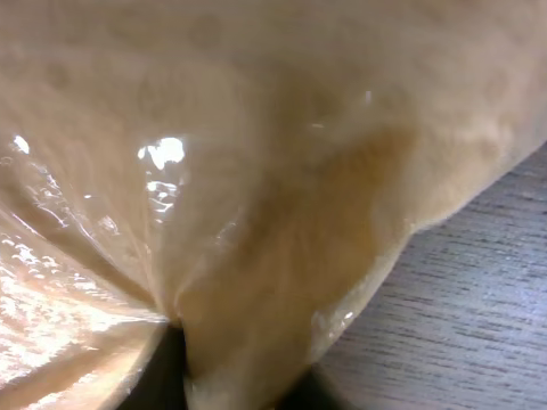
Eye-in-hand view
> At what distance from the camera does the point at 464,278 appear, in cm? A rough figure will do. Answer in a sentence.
Along the camera's viewing axis, the point at 464,278 is 9 cm out.
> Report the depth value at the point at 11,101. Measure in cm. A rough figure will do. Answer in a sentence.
The distance between the lens and the point at 11,101 is 9 cm.
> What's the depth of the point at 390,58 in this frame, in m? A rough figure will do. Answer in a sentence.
The depth of the point at 390,58 is 0.08 m.
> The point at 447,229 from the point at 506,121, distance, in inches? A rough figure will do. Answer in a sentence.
In the real scene, the point at 447,229 and the point at 506,121 are separated by 1 in, point to point.
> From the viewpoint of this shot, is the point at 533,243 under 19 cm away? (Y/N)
Y
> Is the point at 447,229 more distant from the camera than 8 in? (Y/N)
N
